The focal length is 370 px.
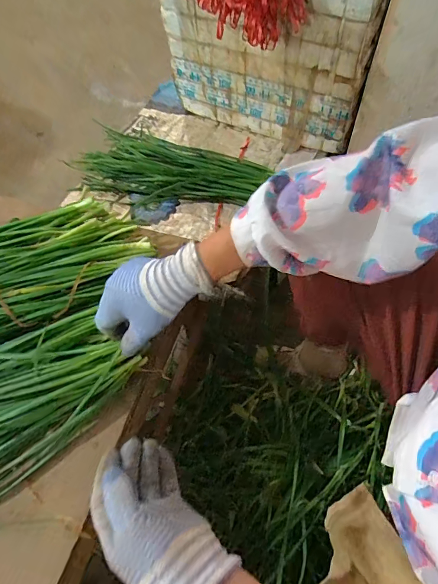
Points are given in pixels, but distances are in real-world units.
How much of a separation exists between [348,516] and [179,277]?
0.397 meters

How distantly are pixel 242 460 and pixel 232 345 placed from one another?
11.83 inches

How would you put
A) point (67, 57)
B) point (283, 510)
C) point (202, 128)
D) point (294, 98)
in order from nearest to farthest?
point (283, 510) < point (294, 98) < point (202, 128) < point (67, 57)

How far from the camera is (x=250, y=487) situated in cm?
64.7

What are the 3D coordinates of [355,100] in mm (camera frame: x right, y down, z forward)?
(266, -371, 690)

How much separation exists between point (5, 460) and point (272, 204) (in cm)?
41.0

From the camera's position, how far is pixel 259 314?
92.8 cm

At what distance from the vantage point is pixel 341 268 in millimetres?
372

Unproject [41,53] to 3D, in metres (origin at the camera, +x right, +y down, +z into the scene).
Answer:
(-0.670, -0.910, 1.437)

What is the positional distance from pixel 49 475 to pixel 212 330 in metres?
0.531

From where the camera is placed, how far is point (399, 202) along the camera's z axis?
0.973ft

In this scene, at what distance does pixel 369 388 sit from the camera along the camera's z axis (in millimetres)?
705

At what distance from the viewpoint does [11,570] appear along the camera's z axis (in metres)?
0.403

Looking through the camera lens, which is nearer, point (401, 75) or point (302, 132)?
point (401, 75)

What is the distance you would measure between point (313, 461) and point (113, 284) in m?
0.469

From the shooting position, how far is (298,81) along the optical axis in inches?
28.18

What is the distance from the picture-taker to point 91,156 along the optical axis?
0.838 m

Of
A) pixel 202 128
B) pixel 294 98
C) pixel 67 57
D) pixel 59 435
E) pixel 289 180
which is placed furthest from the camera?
pixel 67 57

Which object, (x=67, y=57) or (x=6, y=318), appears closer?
(x=6, y=318)

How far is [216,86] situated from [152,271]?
61.5 cm

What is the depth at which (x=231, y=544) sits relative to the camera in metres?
0.603

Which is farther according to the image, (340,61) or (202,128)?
(202,128)

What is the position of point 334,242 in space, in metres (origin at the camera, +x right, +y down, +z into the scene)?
(0.115, -0.050, 0.356)
